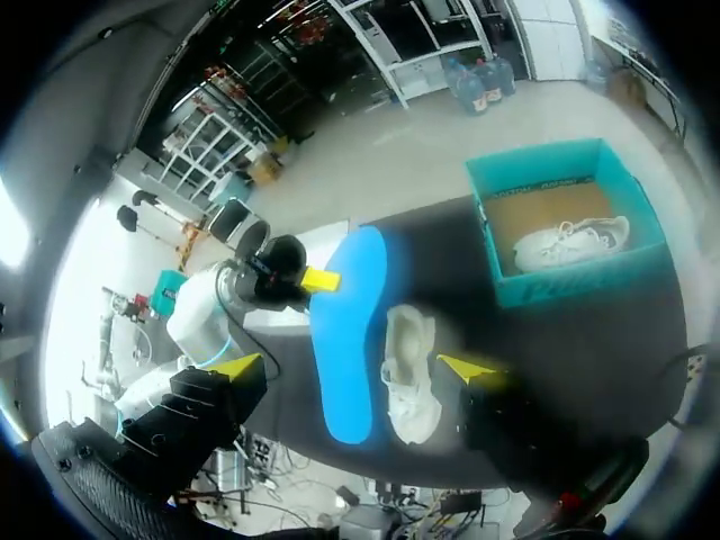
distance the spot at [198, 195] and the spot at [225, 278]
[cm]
About 485.6 cm.
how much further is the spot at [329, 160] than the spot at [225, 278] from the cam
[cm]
That's about 216.7 cm.
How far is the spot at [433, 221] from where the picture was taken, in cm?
59.6 cm, roughly.
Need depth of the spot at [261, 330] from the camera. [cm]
That's 69.7 cm.
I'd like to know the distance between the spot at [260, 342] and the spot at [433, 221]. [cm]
Roughly 68.3 cm in a straight line.
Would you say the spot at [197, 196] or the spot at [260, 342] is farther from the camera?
The spot at [197, 196] lies farther out.
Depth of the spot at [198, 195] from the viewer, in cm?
It's 388.7 cm away.
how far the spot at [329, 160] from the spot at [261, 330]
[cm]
Best guess: 234.0 cm.
